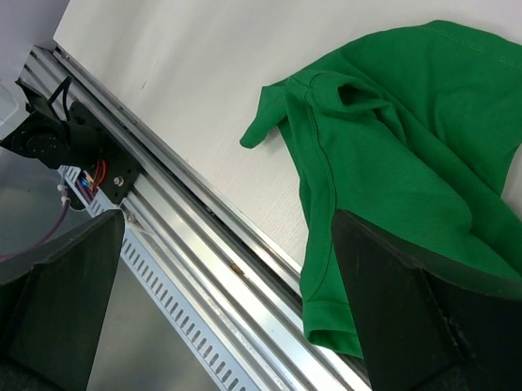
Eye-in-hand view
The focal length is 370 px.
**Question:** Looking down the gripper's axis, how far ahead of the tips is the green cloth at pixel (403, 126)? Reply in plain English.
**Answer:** It's 5.8 inches.

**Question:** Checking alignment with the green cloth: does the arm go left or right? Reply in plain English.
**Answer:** Right!

